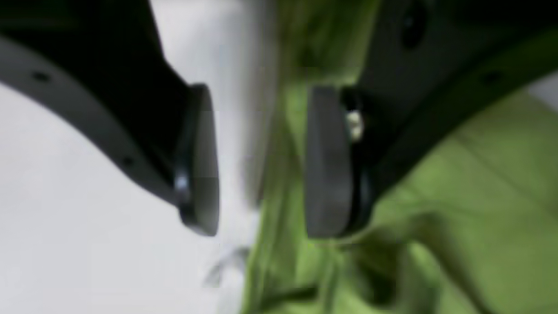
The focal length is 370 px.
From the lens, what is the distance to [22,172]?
0.130 m

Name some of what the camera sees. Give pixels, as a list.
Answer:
- T-shirt (512, 246)

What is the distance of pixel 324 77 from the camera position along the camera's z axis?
0.566ft

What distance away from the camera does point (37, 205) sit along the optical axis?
0.422ft

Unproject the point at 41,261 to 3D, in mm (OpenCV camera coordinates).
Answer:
(-84, 37, 126)

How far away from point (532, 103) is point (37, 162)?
0.768 feet

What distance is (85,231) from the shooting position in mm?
132

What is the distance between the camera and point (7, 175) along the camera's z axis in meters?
0.128

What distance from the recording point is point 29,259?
0.411ft

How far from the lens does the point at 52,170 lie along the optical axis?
0.436 feet

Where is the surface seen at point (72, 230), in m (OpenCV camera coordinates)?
(-0.075, 0.027, 0.131)

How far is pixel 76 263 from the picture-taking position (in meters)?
0.129
